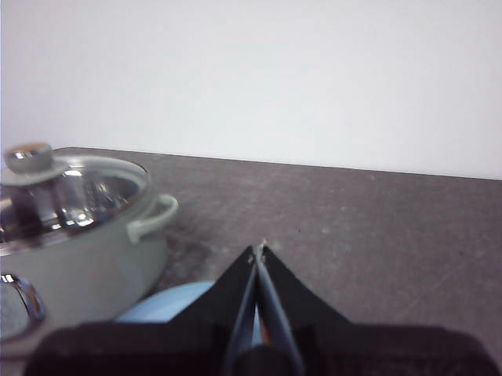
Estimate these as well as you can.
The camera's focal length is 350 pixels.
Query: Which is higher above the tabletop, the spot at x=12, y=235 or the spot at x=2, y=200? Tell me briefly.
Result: It's the spot at x=2, y=200.
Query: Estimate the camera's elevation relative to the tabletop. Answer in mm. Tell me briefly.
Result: The camera is at 298 millimeters.
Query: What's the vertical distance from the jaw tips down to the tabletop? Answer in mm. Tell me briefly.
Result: I'd estimate 219 millimeters.
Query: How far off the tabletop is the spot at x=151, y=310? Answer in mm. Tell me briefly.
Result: Its height is 20 millimeters.
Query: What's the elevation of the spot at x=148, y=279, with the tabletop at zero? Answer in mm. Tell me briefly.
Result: Its height is 44 millimeters.
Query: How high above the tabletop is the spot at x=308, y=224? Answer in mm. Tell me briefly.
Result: It's 0 millimeters up.
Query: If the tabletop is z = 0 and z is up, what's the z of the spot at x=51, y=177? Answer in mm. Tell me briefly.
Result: Its height is 161 millimeters.
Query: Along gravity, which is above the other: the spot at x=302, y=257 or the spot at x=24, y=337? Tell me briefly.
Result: The spot at x=24, y=337 is higher.
